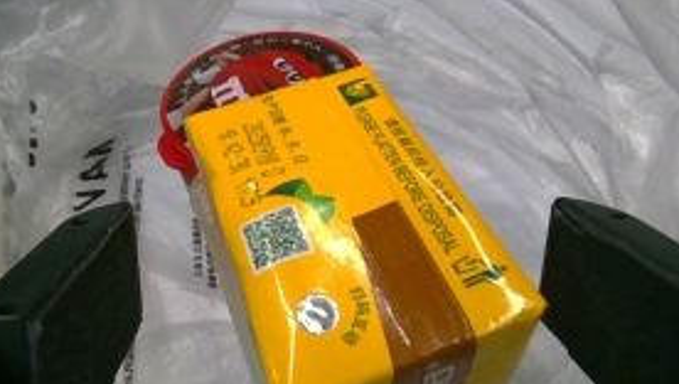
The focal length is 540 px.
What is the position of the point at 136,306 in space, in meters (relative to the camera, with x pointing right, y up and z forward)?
(-0.036, -0.020, 0.092)

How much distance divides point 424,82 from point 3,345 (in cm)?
21.7

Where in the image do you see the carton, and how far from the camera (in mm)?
(353, 291), 78 mm

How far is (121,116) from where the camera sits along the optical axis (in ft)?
0.809

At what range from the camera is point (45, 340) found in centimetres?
6.1

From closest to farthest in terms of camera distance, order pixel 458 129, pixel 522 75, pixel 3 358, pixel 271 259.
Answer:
pixel 3 358 → pixel 271 259 → pixel 522 75 → pixel 458 129

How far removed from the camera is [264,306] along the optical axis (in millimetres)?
77

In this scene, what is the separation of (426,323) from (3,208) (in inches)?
5.56

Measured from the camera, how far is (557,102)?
0.210 m

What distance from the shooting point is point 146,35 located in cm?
19.3

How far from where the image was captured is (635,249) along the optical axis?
78 millimetres

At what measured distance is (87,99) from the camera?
0.228 meters

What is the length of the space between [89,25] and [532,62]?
0.170 metres

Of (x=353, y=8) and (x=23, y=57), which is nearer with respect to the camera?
(x=23, y=57)

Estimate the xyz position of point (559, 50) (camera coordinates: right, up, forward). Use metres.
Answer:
(0.075, 0.049, 0.191)

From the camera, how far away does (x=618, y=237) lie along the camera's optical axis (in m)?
0.082

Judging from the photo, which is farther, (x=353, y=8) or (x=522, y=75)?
(x=353, y=8)

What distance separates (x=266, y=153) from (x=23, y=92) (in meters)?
0.151
